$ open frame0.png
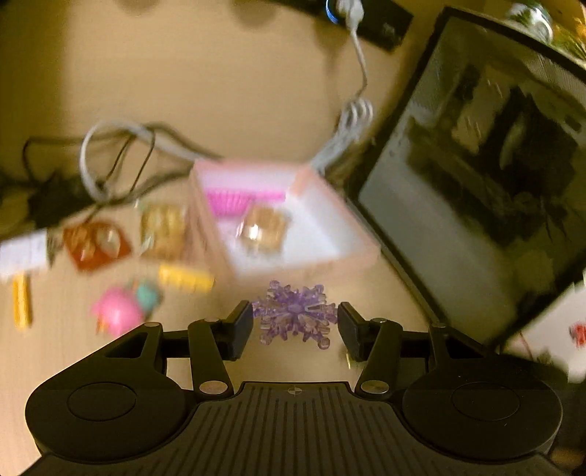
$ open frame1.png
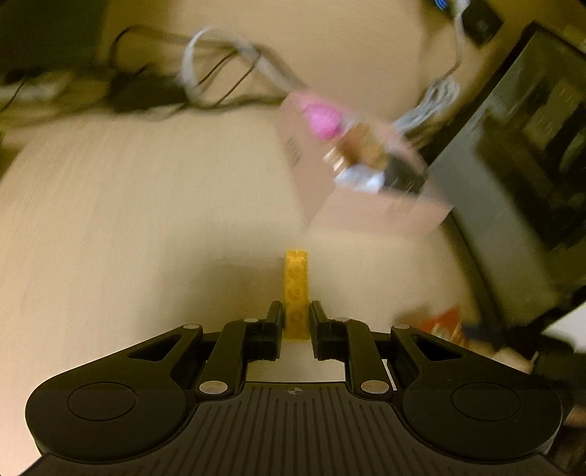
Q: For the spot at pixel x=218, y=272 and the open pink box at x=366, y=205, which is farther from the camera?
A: The open pink box at x=366, y=205.
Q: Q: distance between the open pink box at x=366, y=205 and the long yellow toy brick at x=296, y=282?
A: About 143 mm.
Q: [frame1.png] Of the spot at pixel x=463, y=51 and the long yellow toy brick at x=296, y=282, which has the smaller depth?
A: The long yellow toy brick at x=296, y=282.
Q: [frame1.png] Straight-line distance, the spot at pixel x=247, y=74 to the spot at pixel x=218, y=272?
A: About 305 mm.
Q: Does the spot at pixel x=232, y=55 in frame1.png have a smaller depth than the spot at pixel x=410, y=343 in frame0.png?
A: Nope.
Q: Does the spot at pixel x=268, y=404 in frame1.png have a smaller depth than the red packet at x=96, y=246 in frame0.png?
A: Yep.
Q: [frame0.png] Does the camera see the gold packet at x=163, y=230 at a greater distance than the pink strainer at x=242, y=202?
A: Nope.
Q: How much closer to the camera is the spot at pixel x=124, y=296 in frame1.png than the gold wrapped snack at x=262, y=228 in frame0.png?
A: 177 mm.
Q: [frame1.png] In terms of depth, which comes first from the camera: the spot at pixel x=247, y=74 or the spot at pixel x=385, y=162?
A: The spot at pixel x=385, y=162.
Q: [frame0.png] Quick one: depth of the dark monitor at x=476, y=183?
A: About 306 mm.
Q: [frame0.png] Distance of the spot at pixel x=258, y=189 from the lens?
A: About 427 mm.
